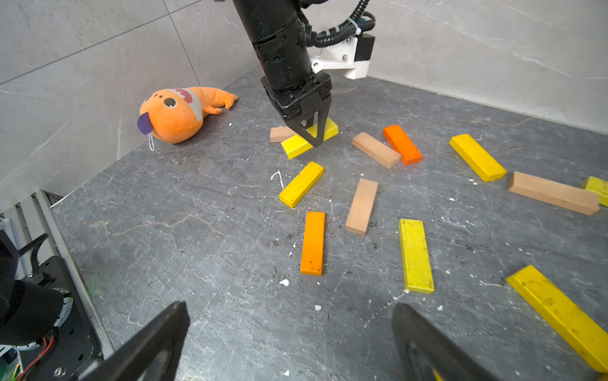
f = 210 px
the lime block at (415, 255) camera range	276 mm
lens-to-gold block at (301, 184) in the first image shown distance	365 mm
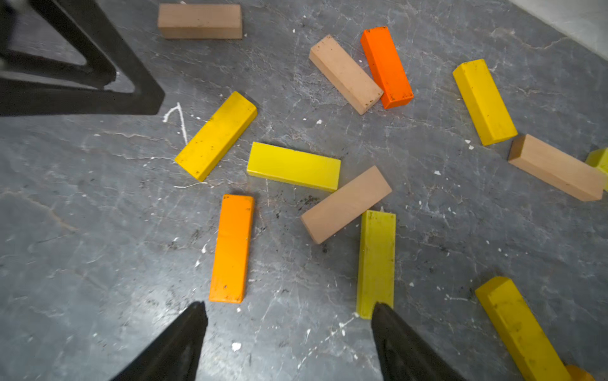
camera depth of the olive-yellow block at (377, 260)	195 mm
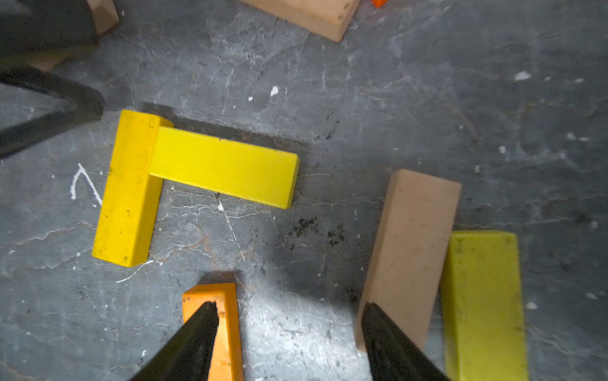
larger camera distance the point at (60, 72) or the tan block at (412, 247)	the point at (60, 72)
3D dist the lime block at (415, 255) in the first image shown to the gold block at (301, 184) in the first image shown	192 mm
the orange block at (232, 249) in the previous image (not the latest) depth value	190 mm
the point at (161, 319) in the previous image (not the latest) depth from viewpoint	189 mm
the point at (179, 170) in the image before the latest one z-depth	216 mm
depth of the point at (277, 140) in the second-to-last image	229 mm
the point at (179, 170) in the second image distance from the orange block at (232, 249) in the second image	95 mm
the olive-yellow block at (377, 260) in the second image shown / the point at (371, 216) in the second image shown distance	37 mm
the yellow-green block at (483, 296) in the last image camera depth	102 mm
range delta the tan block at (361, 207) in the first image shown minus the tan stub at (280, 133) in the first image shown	-125 mm
